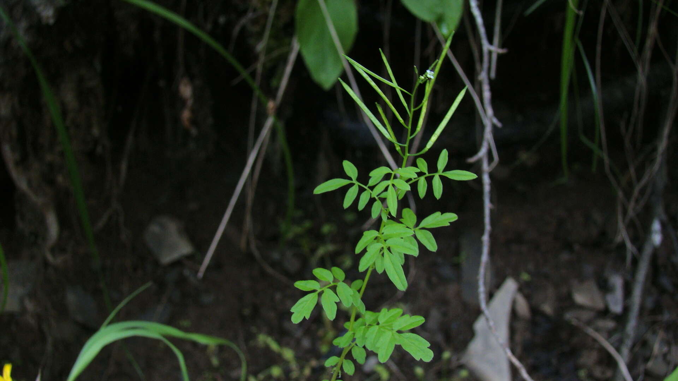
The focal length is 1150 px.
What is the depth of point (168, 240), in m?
0.975
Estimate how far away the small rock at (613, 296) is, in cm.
85.5
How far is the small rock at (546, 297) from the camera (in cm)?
88.0
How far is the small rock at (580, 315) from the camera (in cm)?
84.9
